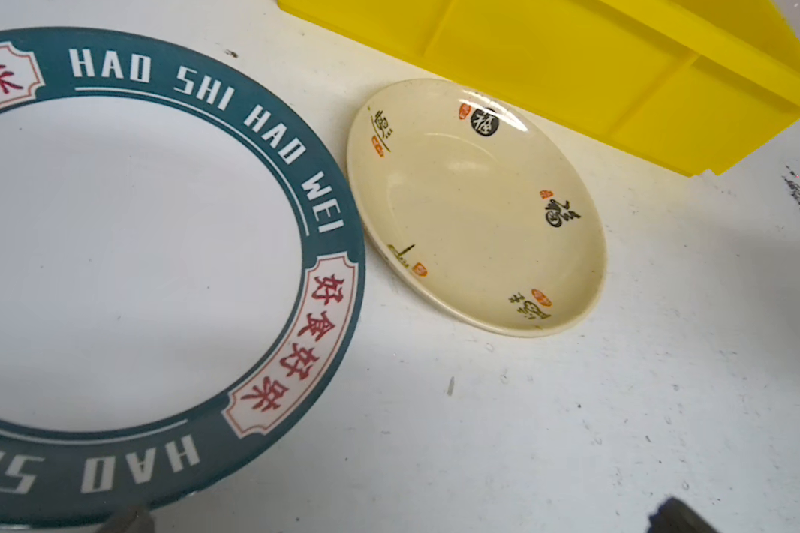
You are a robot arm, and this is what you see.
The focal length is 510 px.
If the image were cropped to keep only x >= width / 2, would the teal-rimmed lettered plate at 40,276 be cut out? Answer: yes
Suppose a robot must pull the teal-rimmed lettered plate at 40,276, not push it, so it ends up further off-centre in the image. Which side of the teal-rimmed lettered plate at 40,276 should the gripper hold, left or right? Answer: left
